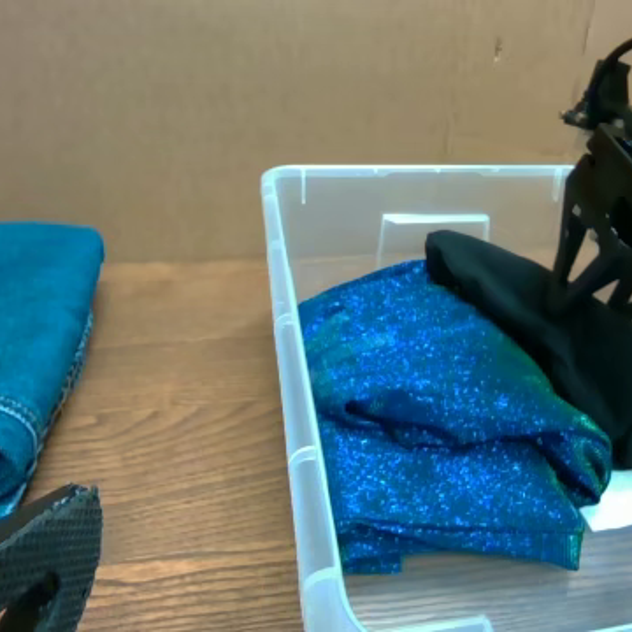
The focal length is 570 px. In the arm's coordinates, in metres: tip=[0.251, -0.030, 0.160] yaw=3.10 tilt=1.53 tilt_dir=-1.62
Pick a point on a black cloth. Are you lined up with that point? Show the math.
Black cloth: pixel (601, 367)
Where the gripper would land if lowered straight down: below the picture
Error right in the picture ~ 0.134 m
Error up in the picture ~ 0.200 m
Picture right, in the arm's axes = (cos(yaw), sin(yaw)) = (cos(3.10), sin(3.10)) = (-0.999, 0.042)
Picture up, in the arm's axes = (-sin(yaw), cos(yaw)) = (-0.042, -0.999)
Move = error right * picture right + error up * picture up = 0.134 * (-0.999, 0.042) + 0.200 * (-0.042, -0.999) = (-0.142, -0.194) m
New position = tip + move = (0.251, -0.030) + (-0.142, -0.194) = (0.109, -0.224) m
Length of the move = sqrt((-0.142)**2 + (-0.194)**2) = 0.240 m
Lined up (within 0.02 m)? 0.240 >= 0.02, so no
